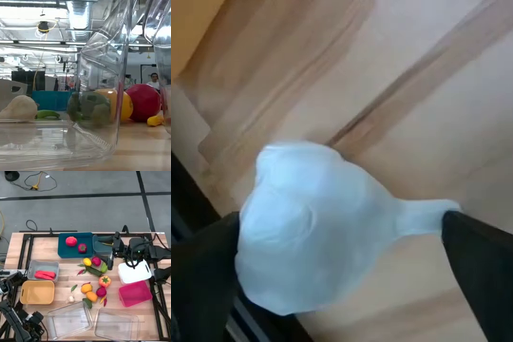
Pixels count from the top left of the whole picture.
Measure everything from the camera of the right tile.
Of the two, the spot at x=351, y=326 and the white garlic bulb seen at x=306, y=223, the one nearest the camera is the white garlic bulb seen at x=306, y=223.
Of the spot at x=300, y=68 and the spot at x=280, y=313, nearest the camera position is the spot at x=280, y=313.
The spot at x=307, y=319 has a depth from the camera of 0.16 m.
